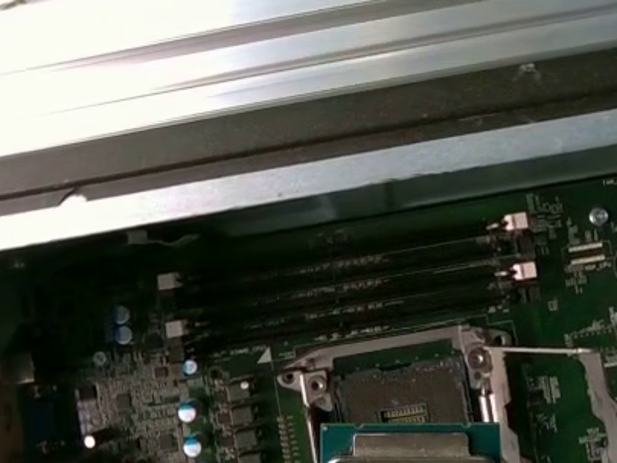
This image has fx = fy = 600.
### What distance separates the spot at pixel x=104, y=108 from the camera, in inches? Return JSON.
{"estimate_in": 12.1}

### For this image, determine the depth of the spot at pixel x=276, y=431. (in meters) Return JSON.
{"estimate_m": 0.265}

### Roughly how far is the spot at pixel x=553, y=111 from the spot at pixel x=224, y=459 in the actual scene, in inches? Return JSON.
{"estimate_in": 8.4}

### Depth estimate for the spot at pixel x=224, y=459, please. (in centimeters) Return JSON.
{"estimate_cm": 26.7}

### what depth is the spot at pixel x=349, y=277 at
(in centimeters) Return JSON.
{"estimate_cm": 26.5}

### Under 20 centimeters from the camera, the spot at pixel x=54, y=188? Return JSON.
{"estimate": true}

